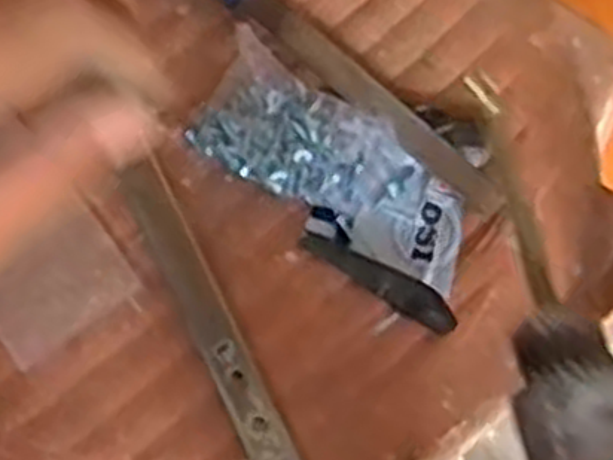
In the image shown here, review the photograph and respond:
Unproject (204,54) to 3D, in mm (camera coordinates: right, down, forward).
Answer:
(-50, -86, 508)

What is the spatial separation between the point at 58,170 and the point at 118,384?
19.5 centimetres

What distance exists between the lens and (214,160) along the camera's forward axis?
0.484 meters

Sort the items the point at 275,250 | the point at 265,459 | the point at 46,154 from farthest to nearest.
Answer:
the point at 275,250
the point at 265,459
the point at 46,154

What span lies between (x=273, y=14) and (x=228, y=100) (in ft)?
0.169

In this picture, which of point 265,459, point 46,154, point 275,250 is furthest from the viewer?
point 275,250

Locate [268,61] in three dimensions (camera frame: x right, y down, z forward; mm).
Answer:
(-18, -77, 483)

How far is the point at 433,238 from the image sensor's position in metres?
0.471

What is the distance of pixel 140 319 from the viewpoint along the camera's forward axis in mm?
440

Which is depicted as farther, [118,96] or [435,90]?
[435,90]

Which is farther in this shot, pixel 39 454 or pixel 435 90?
pixel 435 90

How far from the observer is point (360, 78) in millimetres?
492

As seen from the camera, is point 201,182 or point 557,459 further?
point 201,182

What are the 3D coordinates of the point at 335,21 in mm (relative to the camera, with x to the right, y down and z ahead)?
(14, -102, 516)

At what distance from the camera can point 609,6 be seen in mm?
791

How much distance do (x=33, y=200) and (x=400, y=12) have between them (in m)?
0.301

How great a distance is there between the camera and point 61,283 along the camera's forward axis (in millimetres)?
446

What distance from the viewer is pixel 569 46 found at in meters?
0.505

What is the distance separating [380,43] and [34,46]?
0.302 metres

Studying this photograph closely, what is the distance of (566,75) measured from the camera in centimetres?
49.4

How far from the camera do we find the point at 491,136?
48.6cm

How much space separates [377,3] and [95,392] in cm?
23.2

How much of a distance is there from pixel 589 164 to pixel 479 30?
81 mm
